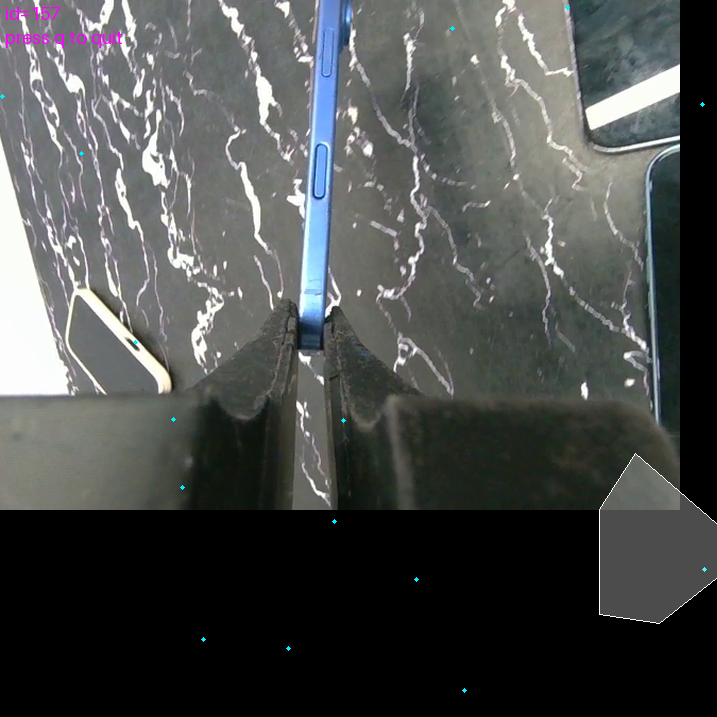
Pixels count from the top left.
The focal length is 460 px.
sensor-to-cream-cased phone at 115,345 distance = 40.1 cm
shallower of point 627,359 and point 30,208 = point 627,359
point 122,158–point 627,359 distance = 38.0 cm
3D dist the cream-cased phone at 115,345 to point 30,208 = 21.3 cm
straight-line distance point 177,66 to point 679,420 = 35.8 cm
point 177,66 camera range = 33.1 cm
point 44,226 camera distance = 47.5 cm
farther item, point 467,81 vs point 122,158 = point 122,158
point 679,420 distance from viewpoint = 19.1 cm
